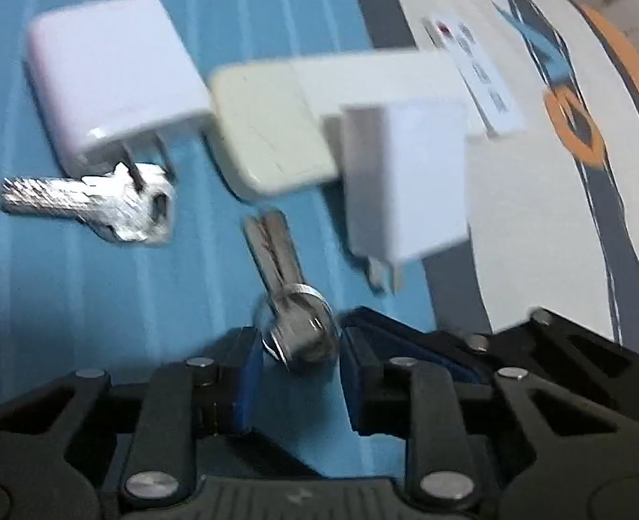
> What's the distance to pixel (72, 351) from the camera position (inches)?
Approx. 5.5 inches
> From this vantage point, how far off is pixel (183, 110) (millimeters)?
Approx. 153 millimeters
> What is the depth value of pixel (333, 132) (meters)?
Approx. 0.190 meters
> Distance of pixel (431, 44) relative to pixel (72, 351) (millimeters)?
Approx. 244 millimeters
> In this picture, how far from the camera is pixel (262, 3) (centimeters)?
Approx. 21.3 centimeters
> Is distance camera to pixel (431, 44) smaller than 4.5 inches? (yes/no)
No
